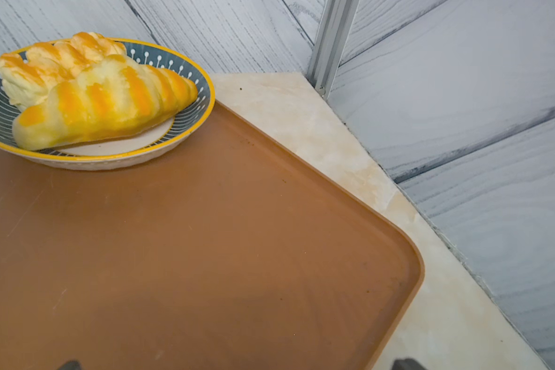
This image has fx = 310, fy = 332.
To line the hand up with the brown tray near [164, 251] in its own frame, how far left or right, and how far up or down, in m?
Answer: left: 0.054 and down: 0.046
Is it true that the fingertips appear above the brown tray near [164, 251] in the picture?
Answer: no
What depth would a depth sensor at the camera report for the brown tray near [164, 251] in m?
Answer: 0.215
